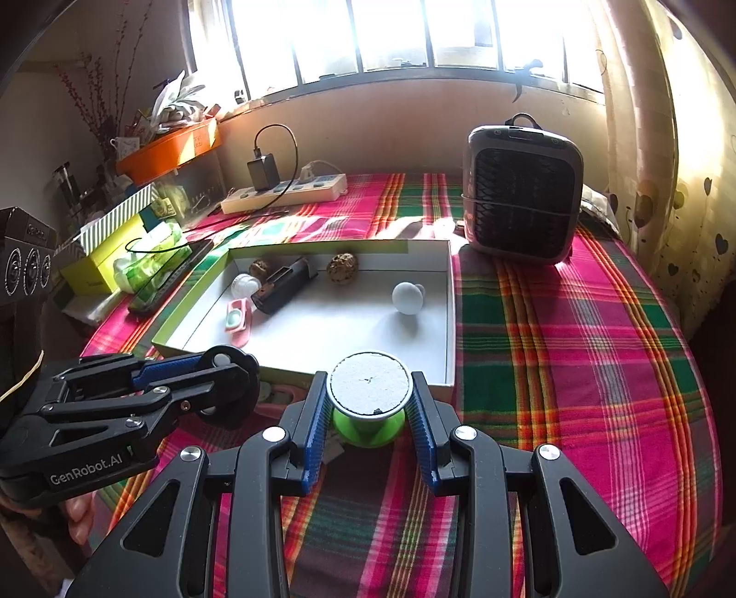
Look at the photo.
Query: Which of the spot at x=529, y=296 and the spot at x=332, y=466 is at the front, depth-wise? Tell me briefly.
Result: The spot at x=332, y=466, it seems.
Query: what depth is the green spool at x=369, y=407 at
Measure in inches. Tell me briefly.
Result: 3.9 inches, roughly.
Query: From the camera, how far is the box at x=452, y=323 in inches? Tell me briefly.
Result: It's about 7.2 inches away.
